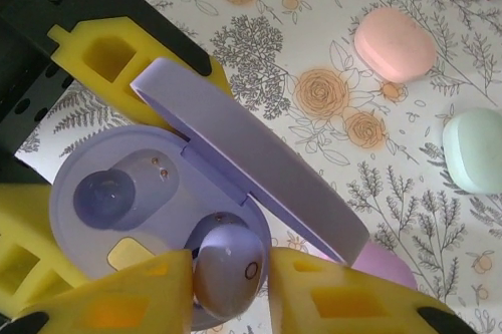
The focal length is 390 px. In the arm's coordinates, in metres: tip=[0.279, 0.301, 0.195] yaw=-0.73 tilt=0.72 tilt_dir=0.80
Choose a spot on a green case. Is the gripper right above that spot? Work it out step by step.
Green case: pixel (480, 151)
Spot straight below the gripper: (231, 267)
Error right in the picture: about 0.175 m
Error up in the picture: about 0.058 m
Picture right, in the arm's axes = (cos(yaw), sin(yaw)) = (cos(-0.73), sin(-0.73)) = (0.745, -0.667)
Picture up, in the arm's axes = (-sin(yaw), cos(yaw)) = (0.667, 0.745)
Move = error right * picture right + error up * picture up = 0.175 * (0.745, -0.667) + 0.058 * (0.667, 0.745) = (0.169, -0.074) m
Target = tip + move = (0.279, 0.301) + (0.169, -0.074) = (0.448, 0.227) m
Length of the move = sqrt(0.169^2 + (-0.074)^2) = 0.184 m
Lined up (within 0.02 m)? 0.184 >= 0.02, so no
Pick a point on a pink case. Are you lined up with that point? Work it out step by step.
Pink case: pixel (395, 44)
Spot straight below the gripper: (231, 267)
Error right in the picture: about 0.126 m
Error up in the picture: about 0.135 m
Picture right, in the arm's axes = (cos(yaw), sin(yaw)) = (cos(-0.73), sin(-0.73)) = (0.745, -0.667)
Picture up, in the arm's axes = (-sin(yaw), cos(yaw)) = (0.667, 0.745)
Move = error right * picture right + error up * picture up = 0.126 * (0.745, -0.667) + 0.135 * (0.667, 0.745) = (0.184, 0.017) m
Target = tip + move = (0.279, 0.301) + (0.184, 0.017) = (0.463, 0.318) m
Length of the move = sqrt(0.184^2 + 0.017^2) = 0.185 m
Lined up (within 0.02 m)? 0.185 >= 0.02, so no
